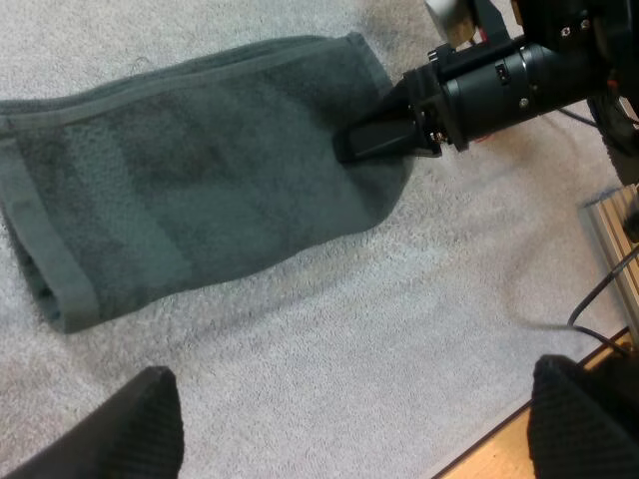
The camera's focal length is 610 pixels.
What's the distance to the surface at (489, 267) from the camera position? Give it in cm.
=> Roughly 51.7cm.
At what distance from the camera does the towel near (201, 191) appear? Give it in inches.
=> Approximately 15.6in.
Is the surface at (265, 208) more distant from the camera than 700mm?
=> no
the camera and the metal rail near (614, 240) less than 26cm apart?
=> no
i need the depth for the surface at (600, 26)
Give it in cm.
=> Around 32.7cm.
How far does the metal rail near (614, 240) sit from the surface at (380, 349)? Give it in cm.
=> I'd say 29.5cm.
